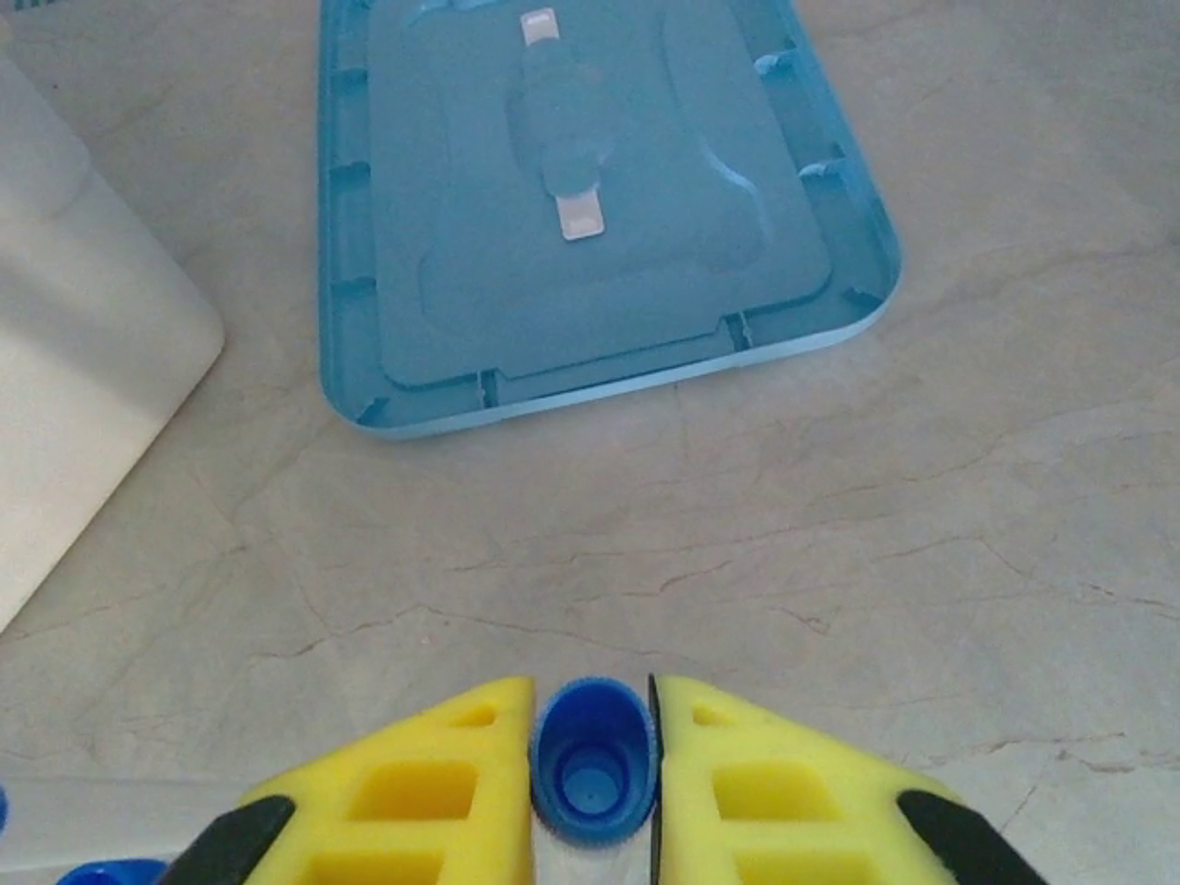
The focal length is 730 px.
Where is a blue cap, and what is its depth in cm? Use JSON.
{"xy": [592, 755], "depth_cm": 9.1}
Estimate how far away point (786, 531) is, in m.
0.262
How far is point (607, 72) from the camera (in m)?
0.370
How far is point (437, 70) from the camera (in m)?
0.393
